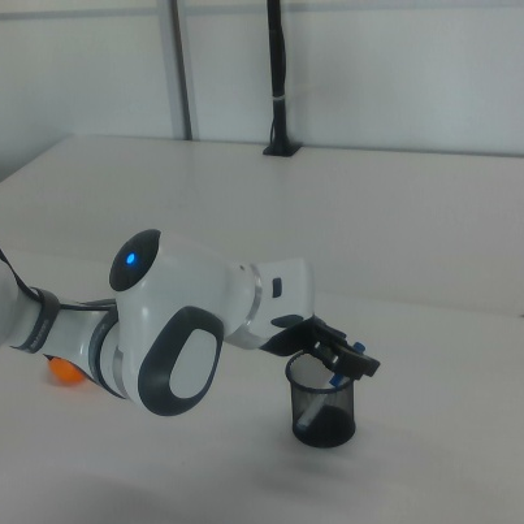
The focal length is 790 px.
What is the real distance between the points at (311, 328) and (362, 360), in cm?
7.1
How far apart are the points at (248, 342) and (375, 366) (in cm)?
18.4
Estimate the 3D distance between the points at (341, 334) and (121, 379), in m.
0.339
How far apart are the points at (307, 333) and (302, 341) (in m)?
0.010
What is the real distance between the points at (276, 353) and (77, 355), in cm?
21.9
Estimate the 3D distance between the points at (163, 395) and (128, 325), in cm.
7.6
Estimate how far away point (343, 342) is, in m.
0.901
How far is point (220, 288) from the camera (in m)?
0.777
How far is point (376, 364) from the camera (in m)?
0.933
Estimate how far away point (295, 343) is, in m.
0.864
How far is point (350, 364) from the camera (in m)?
0.873
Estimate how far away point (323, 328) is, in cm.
89.6
